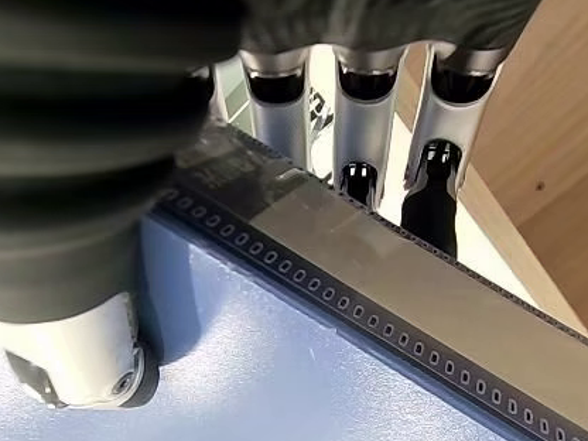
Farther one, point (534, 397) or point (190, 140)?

point (534, 397)

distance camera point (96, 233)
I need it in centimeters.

6.2 centimeters

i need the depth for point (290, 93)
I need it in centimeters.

14.3 centimeters

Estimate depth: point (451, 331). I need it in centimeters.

13.4 centimeters

